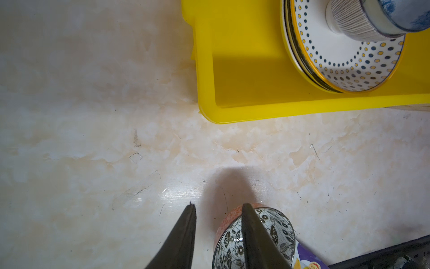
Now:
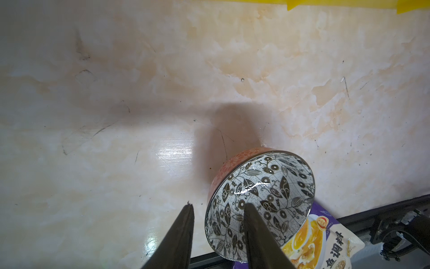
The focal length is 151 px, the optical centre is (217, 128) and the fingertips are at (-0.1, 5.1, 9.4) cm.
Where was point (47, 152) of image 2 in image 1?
[102, 209]
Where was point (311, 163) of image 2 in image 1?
[296, 211]
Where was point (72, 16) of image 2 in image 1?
[134, 123]
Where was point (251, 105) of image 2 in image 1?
[245, 168]
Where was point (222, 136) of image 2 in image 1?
[223, 192]
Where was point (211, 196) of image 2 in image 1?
[216, 244]
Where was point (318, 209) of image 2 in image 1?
[308, 254]
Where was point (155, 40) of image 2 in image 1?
[181, 132]
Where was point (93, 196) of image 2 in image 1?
[125, 244]
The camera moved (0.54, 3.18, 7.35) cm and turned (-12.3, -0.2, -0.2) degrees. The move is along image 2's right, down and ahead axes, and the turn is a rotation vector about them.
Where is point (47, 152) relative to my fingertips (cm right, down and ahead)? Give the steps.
Same point in image 1: (102, 209)
Lens distortion: small
Corrected for the turn = (102, 209) rotated by (12.3, 0.2, 0.2) degrees = (112, 171)
Parallax in x = 112 - 47 = 65 px
Pixels from centre = 112 - 217 = -105 px
Depth = (focal length * move right - pixels from centre * move ahead) / parallax = (151 * 0.54 - (-105) * 7.35) / 65 = (81.54 - (-771.75)) / 65 = 853.29 / 65 = 13.1 cm
Right of the camera ~ -14.8 cm
Down from the camera ~ 1.9 cm
Offset = (right, down, depth) - fingertips = (-14.8, 1.9, 13.1) - (-0.1, 5.1, 9.4) = (-14.7, -3.2, 3.7) cm
If I closed now, would that point be between the fingertips? no
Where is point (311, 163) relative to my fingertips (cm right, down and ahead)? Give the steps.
Same point in image 1: (296, 211)
Lens distortion: small
Corrected for the turn = (296, 211) rotated by (12.3, 0.2, 0.2) degrees = (290, 173)
Parallax in x = 290 - 311 = -21 px
Pixels from centre = 290 - 217 = 73 px
Depth = (focal length * move right - pixels from centre * move ahead) / parallax = (151 * 0.54 - 73 * 7.35) / (-21) = (81.54 - 536.55) / (-21) = -455.01 / (-21) = 21.7 cm
Right of the camera ~ 13.5 cm
Down from the camera ~ 4.6 cm
Offset = (right, down, depth) - fingertips = (13.5, 4.6, 21.7) - (-0.1, 5.1, 9.4) = (13.6, -0.5, 12.3) cm
If I closed now, would that point be between the fingertips? no
